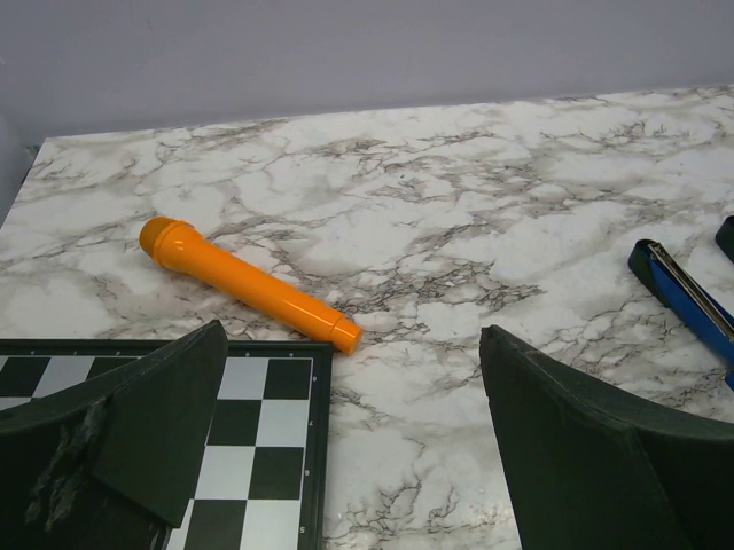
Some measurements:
**Please say if the chessboard at column 258, row 499 is on the left or right of the tool.
A: right
B: left**
B: left

**How far is the orange toy microphone at column 179, row 249 from the end effector fingertips?
A: 313 mm
B: 628 mm**
A: 313 mm

**What distance separates the chessboard at column 258, row 499 from the camera?
A: 467 mm
B: 299 mm**
B: 299 mm

